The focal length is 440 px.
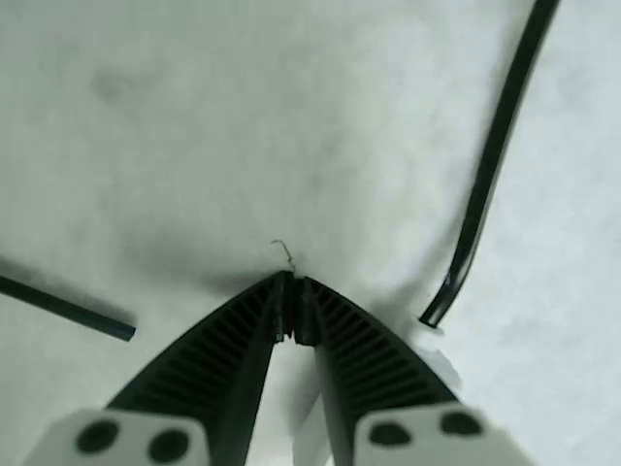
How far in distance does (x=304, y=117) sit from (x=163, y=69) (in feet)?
0.135

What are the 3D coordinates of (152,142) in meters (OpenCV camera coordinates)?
(-0.044, -0.024, 0.128)

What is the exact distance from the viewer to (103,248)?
13.5 centimetres

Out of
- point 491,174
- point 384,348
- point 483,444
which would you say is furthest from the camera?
point 491,174

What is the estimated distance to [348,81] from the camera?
128 mm

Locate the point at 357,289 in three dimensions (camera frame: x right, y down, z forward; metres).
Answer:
(0.018, 0.021, 0.148)

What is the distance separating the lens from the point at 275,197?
136 mm

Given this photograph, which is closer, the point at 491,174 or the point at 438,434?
the point at 438,434

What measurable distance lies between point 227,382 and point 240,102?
0.077 meters

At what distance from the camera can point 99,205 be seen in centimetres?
13.2

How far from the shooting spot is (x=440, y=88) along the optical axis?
0.131m

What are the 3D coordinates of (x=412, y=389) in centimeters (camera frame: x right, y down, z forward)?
(2.1, 3.2, 8.7)

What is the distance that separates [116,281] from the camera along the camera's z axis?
0.138m

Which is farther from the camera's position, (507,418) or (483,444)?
(507,418)

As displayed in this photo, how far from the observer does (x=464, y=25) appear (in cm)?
12.7

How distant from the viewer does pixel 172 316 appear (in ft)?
0.471

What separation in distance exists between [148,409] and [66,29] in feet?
0.321

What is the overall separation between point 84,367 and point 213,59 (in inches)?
4.18

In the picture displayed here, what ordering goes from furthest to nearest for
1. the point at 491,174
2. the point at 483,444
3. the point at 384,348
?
the point at 491,174
the point at 384,348
the point at 483,444

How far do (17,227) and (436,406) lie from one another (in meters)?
0.124

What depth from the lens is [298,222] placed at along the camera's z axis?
0.456 feet

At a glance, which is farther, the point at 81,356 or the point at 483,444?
the point at 81,356

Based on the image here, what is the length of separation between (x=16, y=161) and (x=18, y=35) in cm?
3.4
